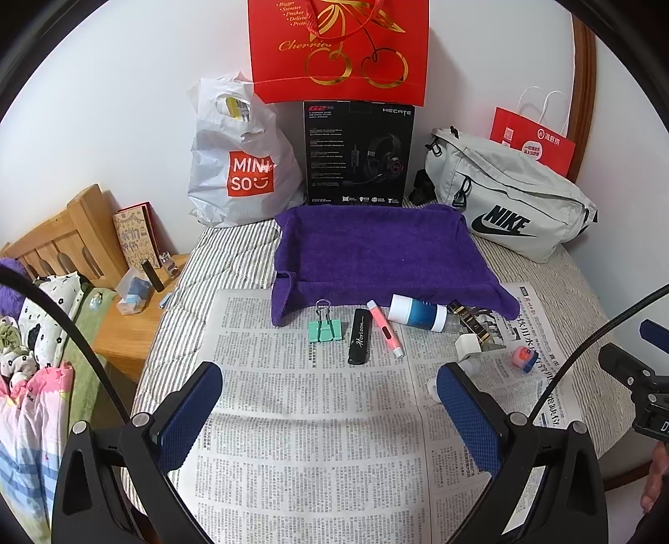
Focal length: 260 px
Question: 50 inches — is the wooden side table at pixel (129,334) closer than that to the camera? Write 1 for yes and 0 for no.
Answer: 1

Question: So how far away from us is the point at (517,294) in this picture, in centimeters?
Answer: ~35.9 centimeters

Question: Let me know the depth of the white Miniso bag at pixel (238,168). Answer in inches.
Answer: ~15.8 inches

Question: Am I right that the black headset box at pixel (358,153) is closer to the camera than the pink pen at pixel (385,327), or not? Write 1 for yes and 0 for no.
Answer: 0

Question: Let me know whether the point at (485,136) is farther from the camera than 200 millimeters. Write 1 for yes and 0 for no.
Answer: 1

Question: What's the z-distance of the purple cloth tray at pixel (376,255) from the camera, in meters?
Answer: ~0.426 meters

